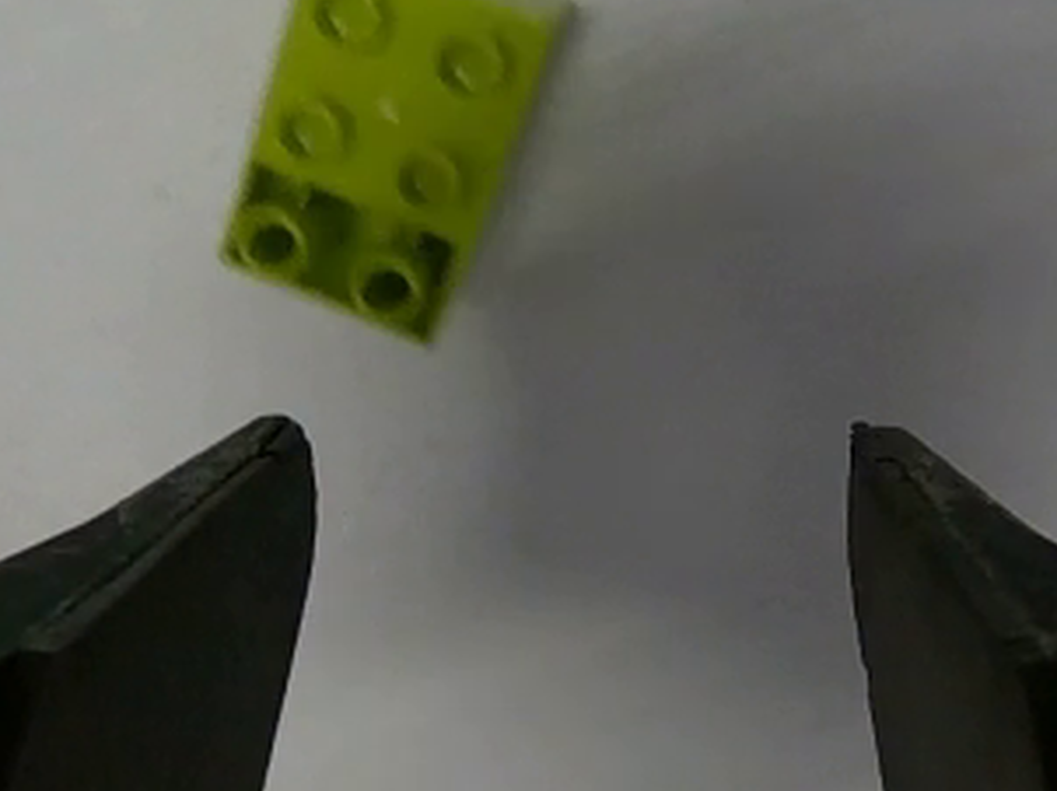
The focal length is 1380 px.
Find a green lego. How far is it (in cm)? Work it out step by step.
Pixel: (414, 57)
Edge pixels: (269, 80), (501, 170)
Size in the image = √((501 - 269)² + (170 - 80)²) = 249 px
True size ≈ 3.1 cm
Depth = focal length · true size / size in the image = 1380 · 3.1 / 249 = 17.2 cm
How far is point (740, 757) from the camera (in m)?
0.227
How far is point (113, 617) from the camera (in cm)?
9.2
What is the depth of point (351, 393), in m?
0.210
